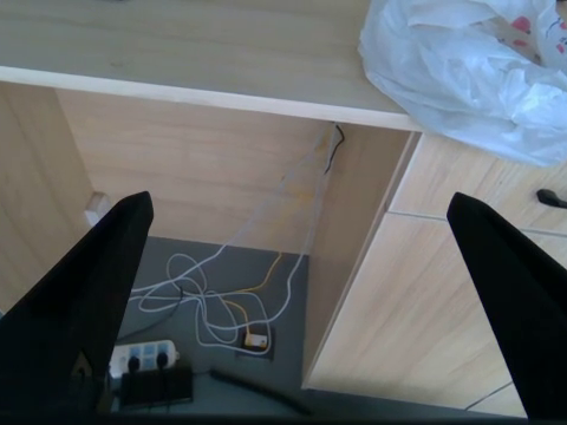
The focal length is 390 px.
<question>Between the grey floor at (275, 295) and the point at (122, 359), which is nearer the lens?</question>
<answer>the point at (122, 359)</answer>
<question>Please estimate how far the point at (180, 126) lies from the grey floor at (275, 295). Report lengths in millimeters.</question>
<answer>614 millimeters</answer>
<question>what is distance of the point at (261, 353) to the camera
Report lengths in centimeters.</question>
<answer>116.7 centimeters</answer>
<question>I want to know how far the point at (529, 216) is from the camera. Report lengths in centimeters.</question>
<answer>50.1 centimeters</answer>
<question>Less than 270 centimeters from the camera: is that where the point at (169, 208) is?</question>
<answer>yes</answer>
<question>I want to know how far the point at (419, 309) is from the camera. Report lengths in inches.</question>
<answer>27.3 inches</answer>
